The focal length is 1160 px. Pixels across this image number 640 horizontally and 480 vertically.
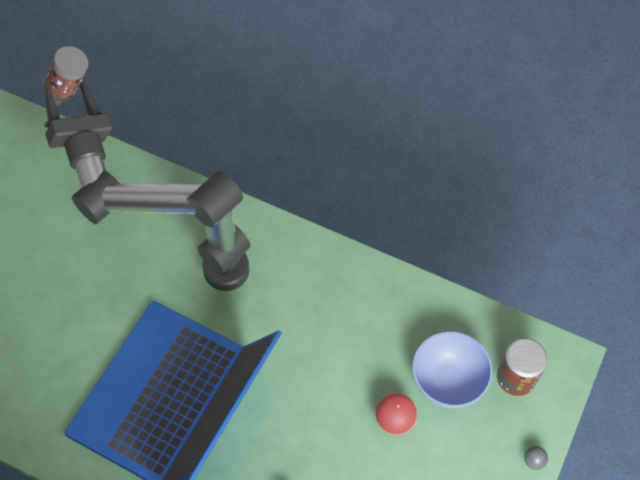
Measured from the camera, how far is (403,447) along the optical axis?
6.828ft

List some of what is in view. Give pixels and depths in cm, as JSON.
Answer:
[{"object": "can", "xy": [521, 367], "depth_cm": 204.0}, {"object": "bottle", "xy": [66, 73], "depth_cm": 206.6}]

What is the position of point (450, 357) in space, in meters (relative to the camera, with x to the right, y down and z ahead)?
(0.243, 0.219, 2.154)

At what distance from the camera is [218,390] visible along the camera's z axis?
209.1 cm

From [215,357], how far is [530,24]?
1721mm

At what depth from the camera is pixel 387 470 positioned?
2061mm

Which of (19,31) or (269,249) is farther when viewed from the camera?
(19,31)

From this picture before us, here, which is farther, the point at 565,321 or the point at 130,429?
the point at 565,321

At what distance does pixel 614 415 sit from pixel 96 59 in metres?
1.717

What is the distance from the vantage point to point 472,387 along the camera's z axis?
212.5cm

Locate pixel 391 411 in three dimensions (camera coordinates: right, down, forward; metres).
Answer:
(0.126, 0.303, 2.041)

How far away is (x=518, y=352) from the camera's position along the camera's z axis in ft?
6.734

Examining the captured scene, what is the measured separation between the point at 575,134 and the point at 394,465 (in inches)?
57.89

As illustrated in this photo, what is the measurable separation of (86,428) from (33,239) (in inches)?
16.08

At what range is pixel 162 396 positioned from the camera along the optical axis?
210.0cm

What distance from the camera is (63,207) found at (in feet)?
7.495

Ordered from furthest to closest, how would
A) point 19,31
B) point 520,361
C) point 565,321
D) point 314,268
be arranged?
1. point 19,31
2. point 565,321
3. point 314,268
4. point 520,361

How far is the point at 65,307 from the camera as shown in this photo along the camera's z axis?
2.187 metres
